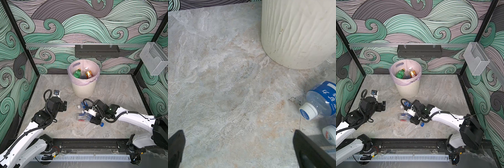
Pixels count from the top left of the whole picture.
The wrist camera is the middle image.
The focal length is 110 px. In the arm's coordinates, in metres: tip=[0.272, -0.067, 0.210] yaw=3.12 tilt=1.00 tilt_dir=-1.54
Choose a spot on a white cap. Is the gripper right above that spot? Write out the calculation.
White cap: at (309, 111)
Going straight down, the gripper lands at: (245, 139)
Error right in the picture ~ 0.142 m
Error up in the picture ~ 0.047 m
Picture right, in the arm's axes = (cos(yaw), sin(yaw)) = (cos(3.12), sin(3.12)) = (-1.000, 0.022)
Picture up, in the arm's axes = (-sin(yaw), cos(yaw)) = (-0.022, -1.000)
Move = error right * picture right + error up * picture up = 0.142 * (-1.000, 0.022) + 0.047 * (-0.022, -1.000) = (-0.143, -0.044) m
Target = tip + move = (0.272, -0.067) + (-0.143, -0.044) = (0.129, -0.111) m
Length of the move = sqrt((-0.143)**2 + (-0.044)**2) = 0.150 m
Lined up (within 0.02 m)? 0.150 >= 0.02, so no
